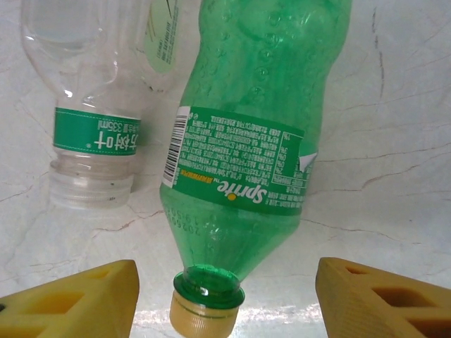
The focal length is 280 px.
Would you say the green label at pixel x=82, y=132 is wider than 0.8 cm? Yes.
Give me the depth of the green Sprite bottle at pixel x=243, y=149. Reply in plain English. The green Sprite bottle at pixel x=243, y=149 sits about 9.1 cm away.
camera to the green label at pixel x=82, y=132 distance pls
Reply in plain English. 12.5 cm.
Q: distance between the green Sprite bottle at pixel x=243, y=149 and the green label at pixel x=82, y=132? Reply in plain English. It's about 7.9 cm.
